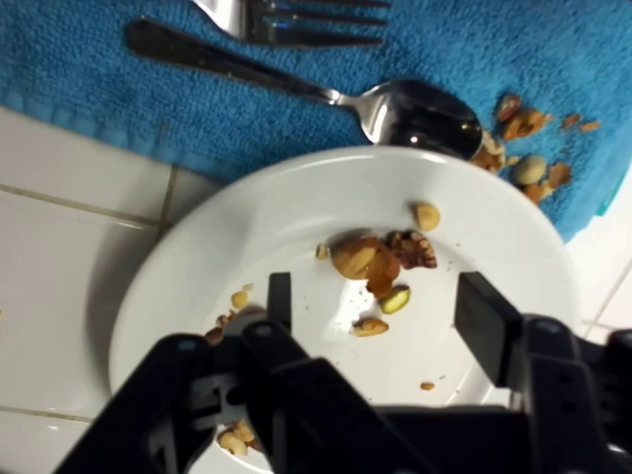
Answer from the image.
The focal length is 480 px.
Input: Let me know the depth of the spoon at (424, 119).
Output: About 19.2 cm
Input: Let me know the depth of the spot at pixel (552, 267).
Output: About 22.0 cm
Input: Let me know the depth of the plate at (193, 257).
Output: About 18.8 cm
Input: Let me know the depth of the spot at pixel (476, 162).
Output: About 20.2 cm
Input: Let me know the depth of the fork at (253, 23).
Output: About 16.9 cm
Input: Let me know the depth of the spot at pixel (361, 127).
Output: About 19.2 cm
